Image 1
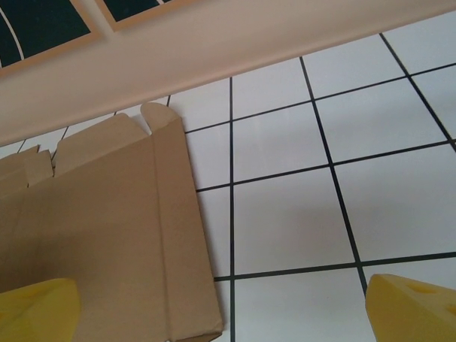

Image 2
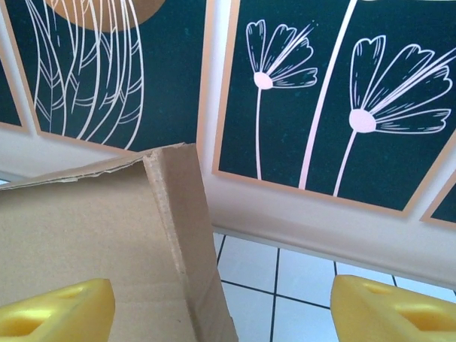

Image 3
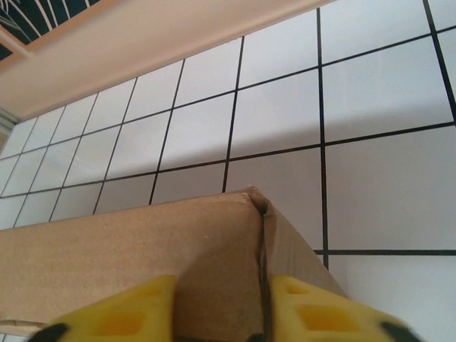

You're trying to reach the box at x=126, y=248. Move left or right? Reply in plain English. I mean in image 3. Easy: left.
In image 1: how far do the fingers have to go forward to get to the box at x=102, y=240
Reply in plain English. It's 20 cm.
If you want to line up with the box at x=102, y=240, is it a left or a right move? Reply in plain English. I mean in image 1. The answer is left.
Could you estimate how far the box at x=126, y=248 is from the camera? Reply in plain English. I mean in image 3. The box at x=126, y=248 sits about 11 cm away.
